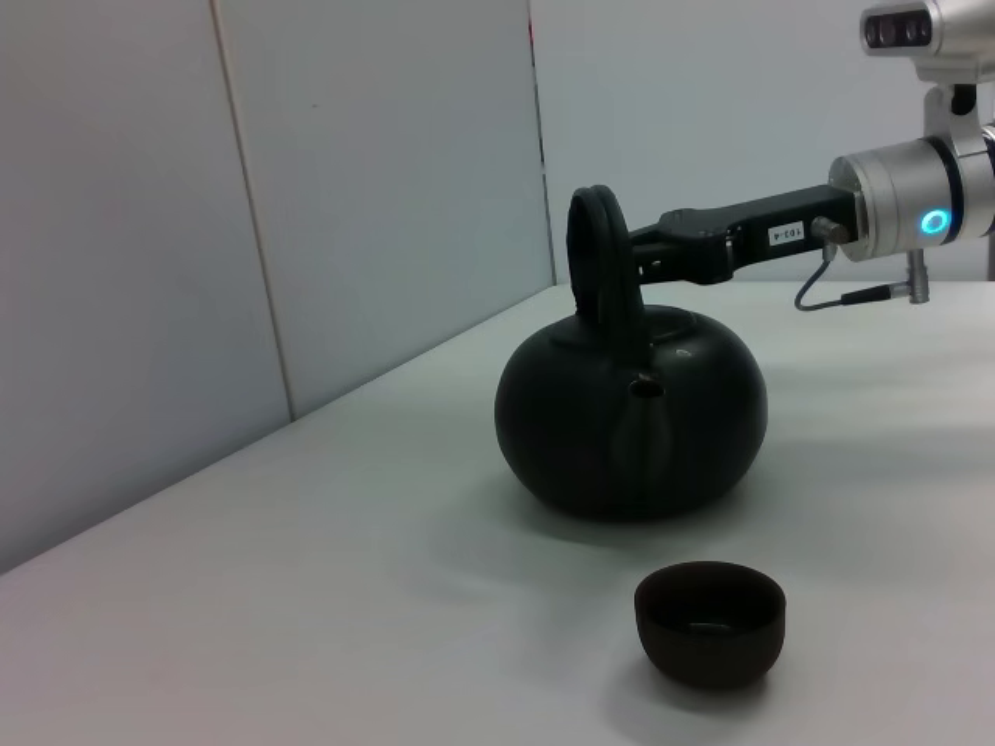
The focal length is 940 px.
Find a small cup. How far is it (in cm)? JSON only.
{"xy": [709, 617], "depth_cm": 35.1}
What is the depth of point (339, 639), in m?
0.388
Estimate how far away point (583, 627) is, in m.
0.374
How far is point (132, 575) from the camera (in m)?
0.469
